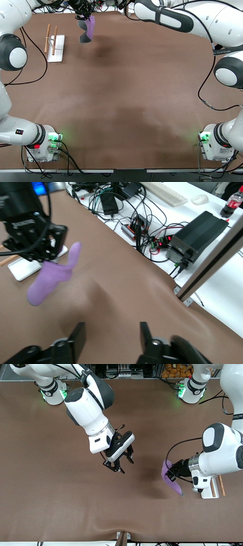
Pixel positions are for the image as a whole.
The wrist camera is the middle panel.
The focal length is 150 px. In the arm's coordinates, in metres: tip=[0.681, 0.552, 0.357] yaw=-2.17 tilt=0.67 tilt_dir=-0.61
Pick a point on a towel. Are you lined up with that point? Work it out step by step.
Towel: pixel (50, 280)
Where the gripper would land, going straight down: (118, 350)
Gap right in the picture ≈ -0.146 m
Gap up in the picture ≈ 0.125 m
Picture right, in the arm's axes = (cos(yaw), sin(yaw)) = (cos(-2.17), sin(-2.17)) = (-0.564, -0.826)
Picture up, in the arm's axes = (-sin(yaw), cos(yaw)) = (0.826, -0.564)
Move = gap right * picture right + gap up * picture up = -0.146 * (-0.564, -0.826) + 0.125 * (0.826, -0.564) = (0.186, 0.050) m
New position = tip + move = (0.681, 0.552) + (0.186, 0.050) = (0.867, 0.602) m
Distance to move = sqrt(0.186^2 + 0.050^2) = 0.193 m
Lined up (within 0.02 m)? 0.193 >= 0.02, so no
